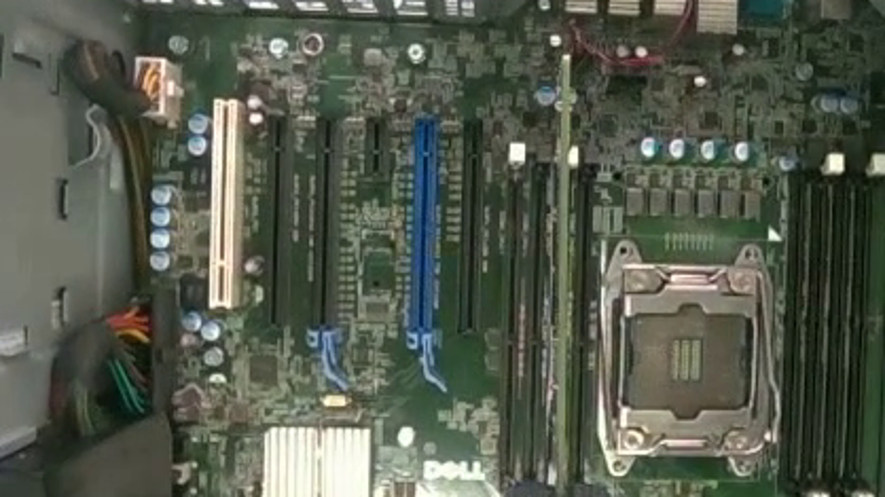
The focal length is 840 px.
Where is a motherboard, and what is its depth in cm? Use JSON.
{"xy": [390, 201], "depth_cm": 36.0}
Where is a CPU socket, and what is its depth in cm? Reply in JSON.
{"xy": [687, 328], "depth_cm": 36.6}
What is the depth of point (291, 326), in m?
0.358
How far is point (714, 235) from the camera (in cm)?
36.9
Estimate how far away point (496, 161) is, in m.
0.362
